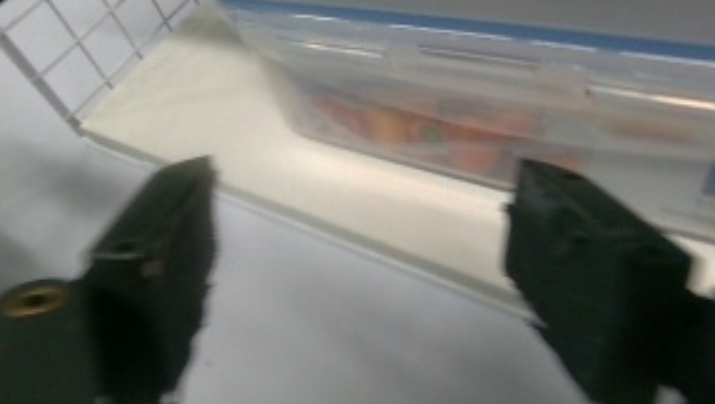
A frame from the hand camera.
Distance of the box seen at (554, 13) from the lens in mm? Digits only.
239

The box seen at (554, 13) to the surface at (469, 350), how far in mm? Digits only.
152

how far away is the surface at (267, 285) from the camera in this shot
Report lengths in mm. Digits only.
199

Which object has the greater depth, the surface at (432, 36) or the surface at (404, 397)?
surface at (404, 397)

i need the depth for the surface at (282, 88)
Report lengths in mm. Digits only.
196

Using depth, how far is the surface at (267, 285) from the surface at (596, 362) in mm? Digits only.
136

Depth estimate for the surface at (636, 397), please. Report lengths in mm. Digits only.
82

